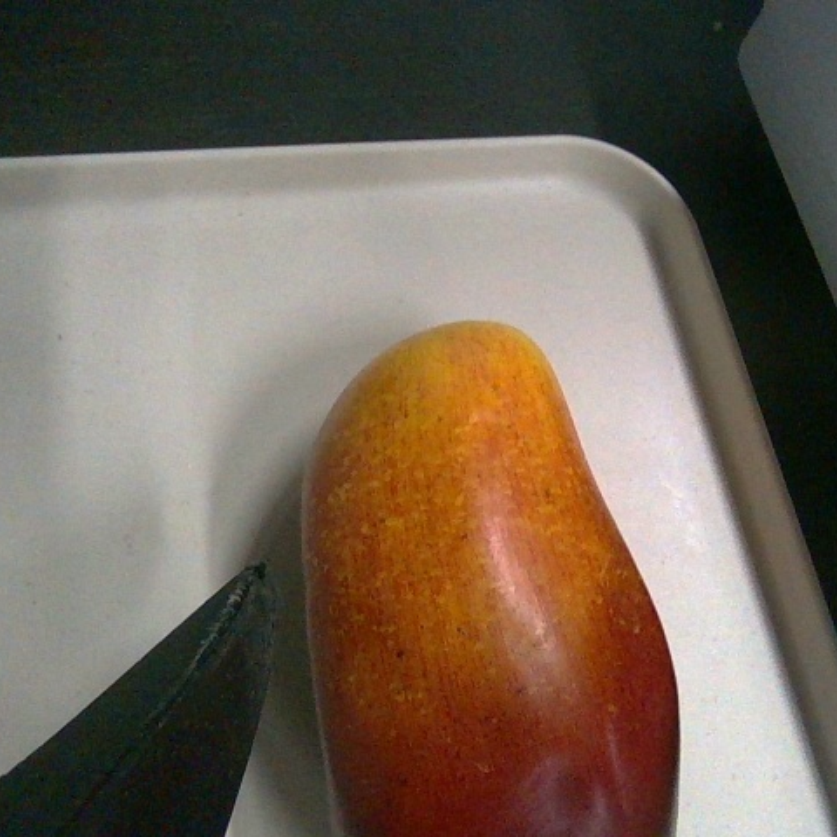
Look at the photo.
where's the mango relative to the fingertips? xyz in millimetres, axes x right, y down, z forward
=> (-9, 11, -4)
